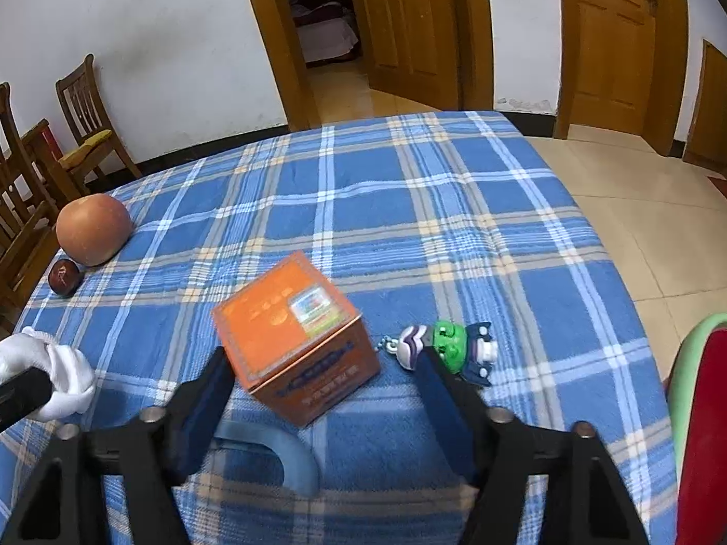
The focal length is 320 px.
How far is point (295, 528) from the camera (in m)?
0.098
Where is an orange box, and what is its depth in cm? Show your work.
Location: (297, 345)
Endpoints: (239, 382), (349, 302)
Apparent span = sqrt((349 - 239)^2 + (382 - 302)^2) = 136 px
Real span: about 4.5 cm
Distance from the camera = focal length * real span / apparent span = 320 * 4.5 / 136 = 10.6 cm
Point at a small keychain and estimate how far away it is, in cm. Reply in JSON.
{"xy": [467, 350], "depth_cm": 12.2}
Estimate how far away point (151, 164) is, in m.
1.677
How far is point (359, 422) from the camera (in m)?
0.125
